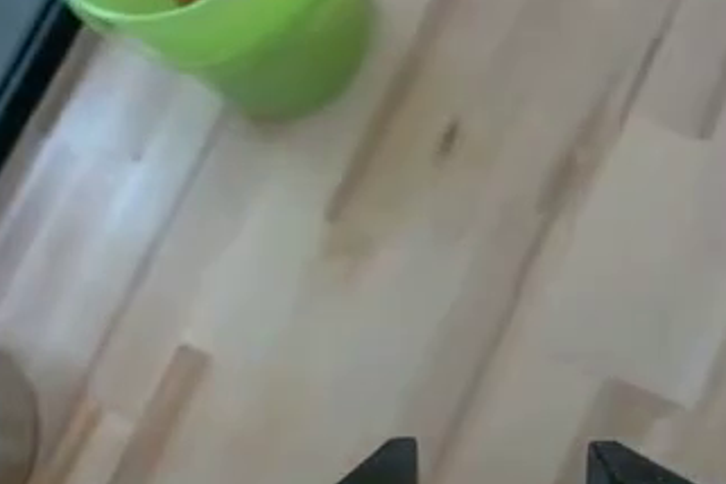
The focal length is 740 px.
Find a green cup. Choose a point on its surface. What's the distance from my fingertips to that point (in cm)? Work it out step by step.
Where the fingertips would meet: at (506, 471), depth: about 11.0 cm
Green cup: at (268, 39), depth: about 34.2 cm
Ahead = object depth - fingertip depth = 34.2 - 11.0 = 23.2 cm
Right of the fingertips: about -9.0 cm
Down from the fingertips: about -16.2 cm
Straight-line distance = sqrt(ahead^2 + right^2 + down^2) = sqrt(23.2^2 + (-9.0)^2 + (-16.2)^2) = 29.7 cm
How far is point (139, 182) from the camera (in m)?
0.444
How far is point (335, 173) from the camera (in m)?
0.411
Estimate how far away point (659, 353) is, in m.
0.346
